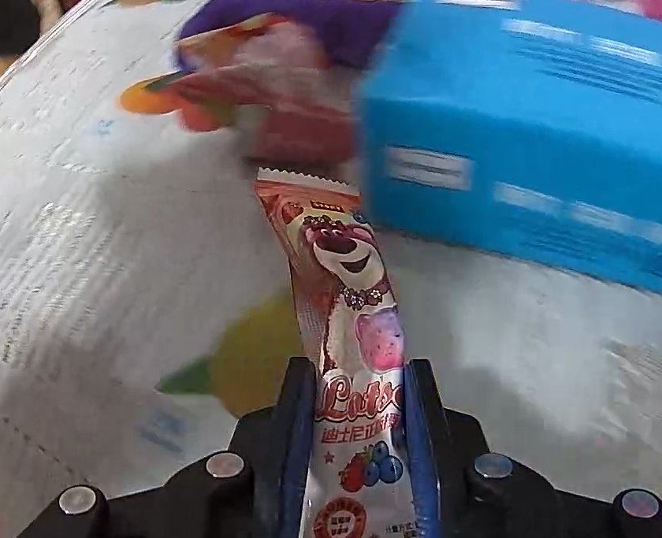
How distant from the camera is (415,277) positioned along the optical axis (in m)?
0.160

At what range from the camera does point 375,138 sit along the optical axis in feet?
0.458

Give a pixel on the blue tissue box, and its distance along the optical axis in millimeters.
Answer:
(586, 139), 110 millimeters

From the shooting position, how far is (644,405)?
0.397 feet

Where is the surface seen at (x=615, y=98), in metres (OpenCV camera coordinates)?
(0.078, -0.046, 0.111)

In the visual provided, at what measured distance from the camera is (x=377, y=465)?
0.104m

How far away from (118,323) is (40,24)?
10.7cm

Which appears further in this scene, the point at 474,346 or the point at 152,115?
the point at 152,115

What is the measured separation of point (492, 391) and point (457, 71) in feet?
0.307

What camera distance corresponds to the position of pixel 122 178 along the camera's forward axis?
0.211 m

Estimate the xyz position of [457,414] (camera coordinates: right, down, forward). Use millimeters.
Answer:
(26, 31, 97)

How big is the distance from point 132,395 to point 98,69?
0.233 meters

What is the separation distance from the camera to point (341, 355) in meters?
0.117

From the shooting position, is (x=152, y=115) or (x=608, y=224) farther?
(x=152, y=115)

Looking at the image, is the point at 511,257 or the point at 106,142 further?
the point at 106,142

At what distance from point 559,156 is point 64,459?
182mm

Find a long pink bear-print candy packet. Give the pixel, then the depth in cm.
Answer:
(350, 281), 12.8 cm

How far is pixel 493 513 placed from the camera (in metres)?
0.071

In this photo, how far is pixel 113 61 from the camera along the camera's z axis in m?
0.279
